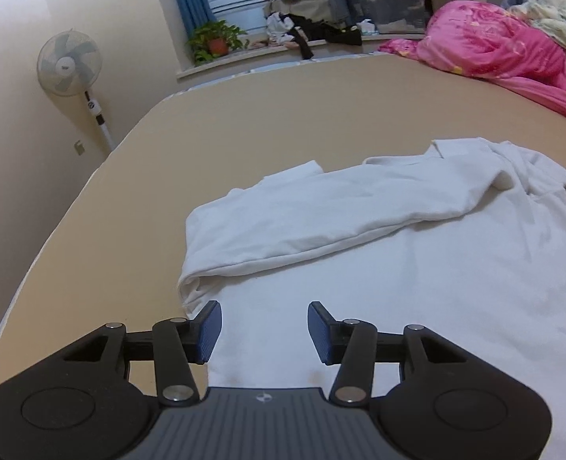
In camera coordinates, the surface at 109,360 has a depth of 67 millimeters.
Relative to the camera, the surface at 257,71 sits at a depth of 1288 millimeters.
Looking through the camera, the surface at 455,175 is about 359 millimeters away.
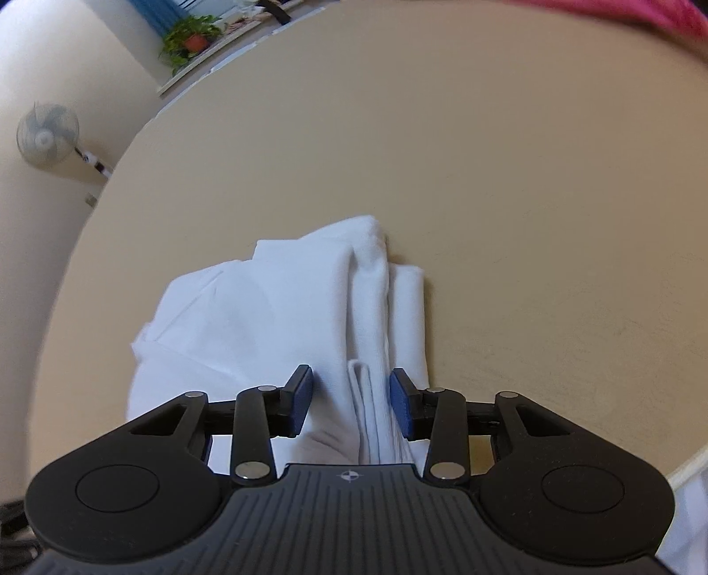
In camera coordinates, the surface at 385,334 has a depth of 165 millimeters.
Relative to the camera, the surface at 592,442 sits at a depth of 58 millimeters.
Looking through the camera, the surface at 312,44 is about 663 millimeters away.
